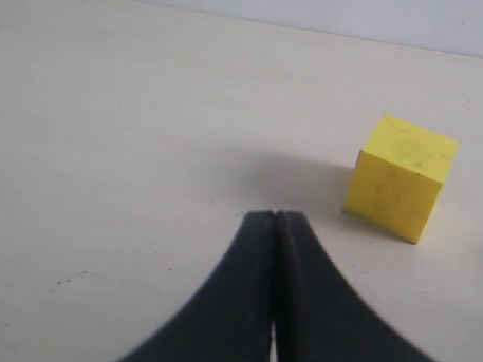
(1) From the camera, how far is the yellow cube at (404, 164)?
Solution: Close to 0.361 meters.
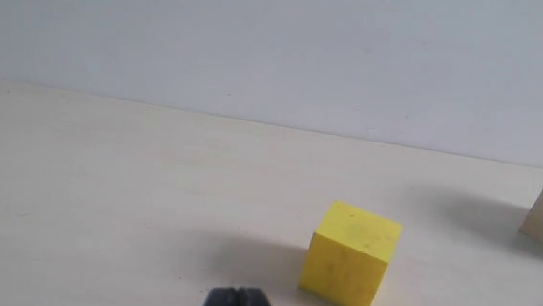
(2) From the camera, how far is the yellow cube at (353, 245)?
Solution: Close to 0.361 meters.
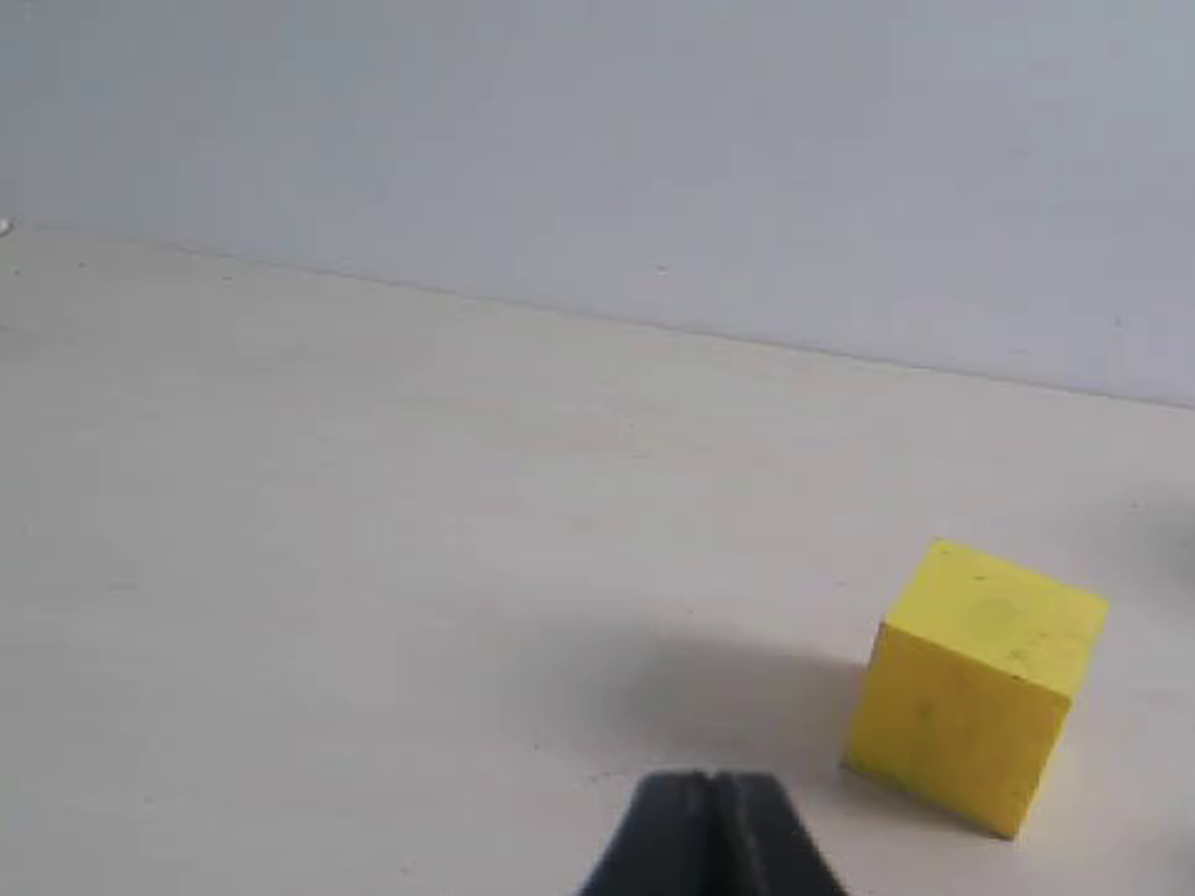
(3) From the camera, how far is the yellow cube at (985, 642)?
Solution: Close to 0.368 meters.
